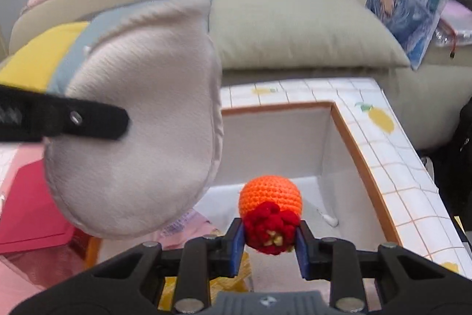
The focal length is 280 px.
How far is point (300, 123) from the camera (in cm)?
28.1
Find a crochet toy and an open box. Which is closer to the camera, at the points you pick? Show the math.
Crochet toy: at (270, 207), depth ~ 13.3 cm
Open box: at (362, 171), depth ~ 21.4 cm
Compare the depths: 13.3 < 21.4
Closer: crochet toy
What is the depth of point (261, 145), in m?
0.296
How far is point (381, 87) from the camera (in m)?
0.596
